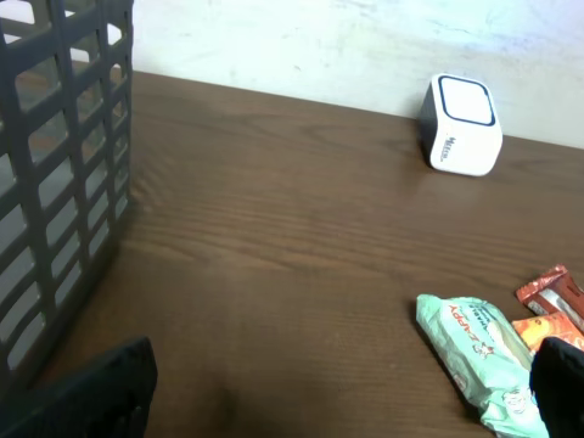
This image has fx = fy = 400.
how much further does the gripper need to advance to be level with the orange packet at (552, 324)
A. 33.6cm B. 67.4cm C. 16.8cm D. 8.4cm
C. 16.8cm
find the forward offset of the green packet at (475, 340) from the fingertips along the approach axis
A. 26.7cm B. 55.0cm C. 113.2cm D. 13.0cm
D. 13.0cm
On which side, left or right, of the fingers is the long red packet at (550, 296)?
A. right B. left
A. right
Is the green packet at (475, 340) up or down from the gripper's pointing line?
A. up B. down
B. down
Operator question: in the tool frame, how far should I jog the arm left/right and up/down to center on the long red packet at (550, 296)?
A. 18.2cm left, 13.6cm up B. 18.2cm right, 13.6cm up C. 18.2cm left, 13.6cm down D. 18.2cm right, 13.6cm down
D. 18.2cm right, 13.6cm down
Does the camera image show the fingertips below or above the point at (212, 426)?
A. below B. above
B. above
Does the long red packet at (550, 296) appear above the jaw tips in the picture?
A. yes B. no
A. yes
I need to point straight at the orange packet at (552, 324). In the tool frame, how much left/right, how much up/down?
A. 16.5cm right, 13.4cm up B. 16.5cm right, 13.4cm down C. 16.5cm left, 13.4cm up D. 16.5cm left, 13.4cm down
B. 16.5cm right, 13.4cm down
